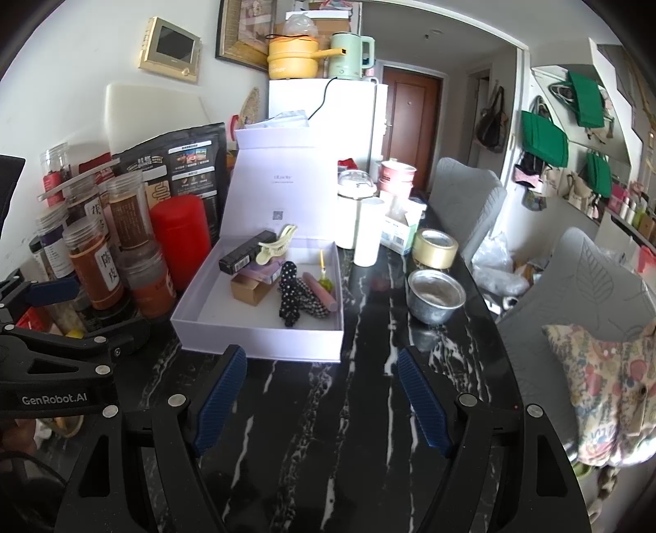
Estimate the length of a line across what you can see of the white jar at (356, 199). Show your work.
Actual size ≈ 16.5 cm
Edges: (353, 248), (358, 170)
Size in the image = √((358 − 353)² + (248 − 170)²) = 78 px
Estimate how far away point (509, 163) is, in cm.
133.6
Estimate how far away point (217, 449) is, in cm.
20.7
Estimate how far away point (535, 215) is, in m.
1.496
